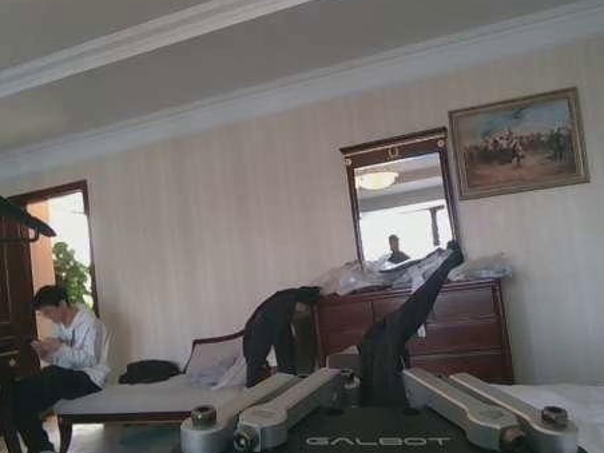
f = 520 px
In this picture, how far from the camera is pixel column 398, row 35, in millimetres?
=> 3450 mm.
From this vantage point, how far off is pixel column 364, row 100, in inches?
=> 149.6 in.
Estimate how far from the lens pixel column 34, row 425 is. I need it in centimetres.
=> 356.7 cm.
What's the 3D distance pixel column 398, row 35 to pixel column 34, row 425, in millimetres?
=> 3566 mm.
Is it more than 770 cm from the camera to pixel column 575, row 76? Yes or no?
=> No.
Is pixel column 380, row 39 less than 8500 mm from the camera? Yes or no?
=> Yes.
